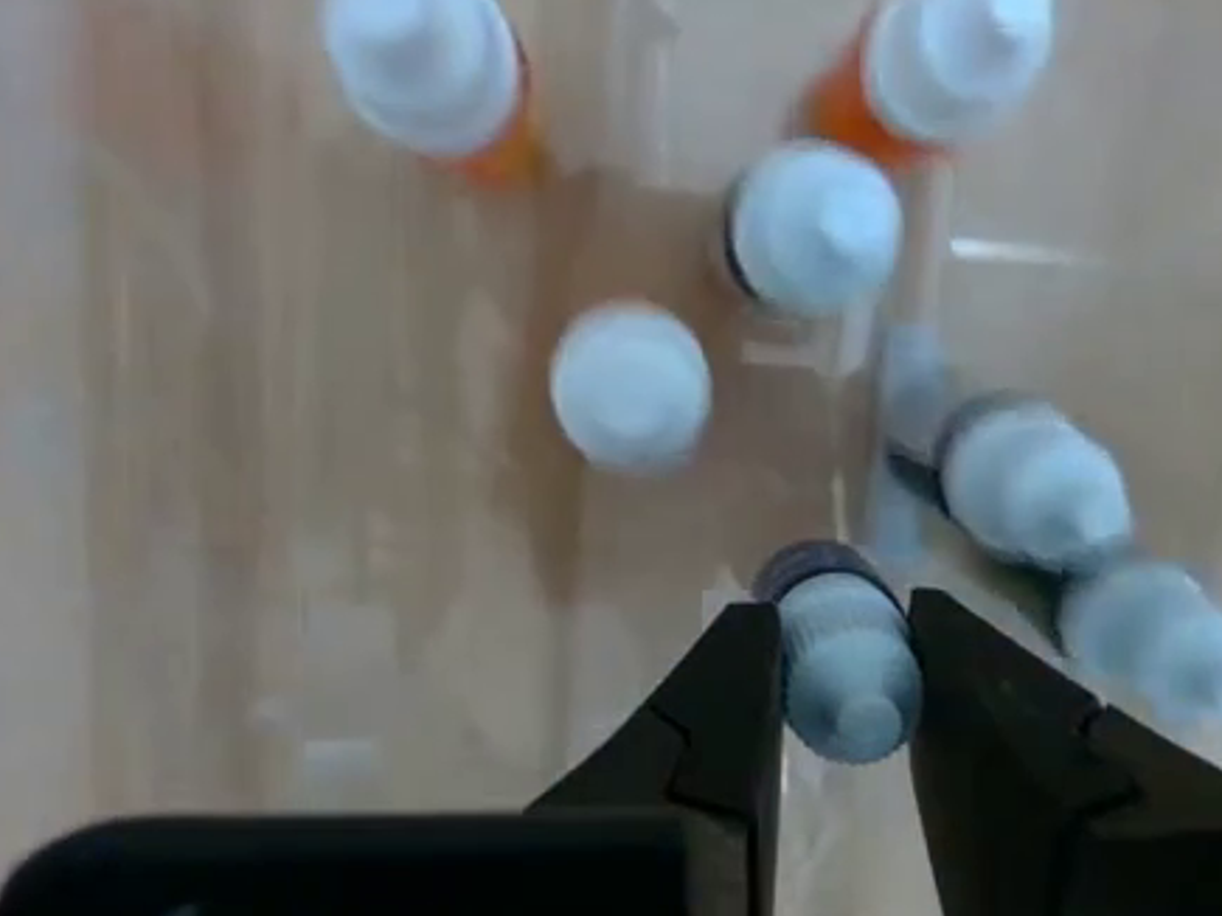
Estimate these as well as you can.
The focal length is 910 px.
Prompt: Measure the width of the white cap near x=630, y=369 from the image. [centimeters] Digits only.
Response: 1.7

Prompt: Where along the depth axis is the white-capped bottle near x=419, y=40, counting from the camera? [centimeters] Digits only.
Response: 7.9

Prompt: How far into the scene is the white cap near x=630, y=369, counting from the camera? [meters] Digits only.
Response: 0.097

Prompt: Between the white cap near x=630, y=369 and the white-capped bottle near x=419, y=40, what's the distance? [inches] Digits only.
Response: 1.4

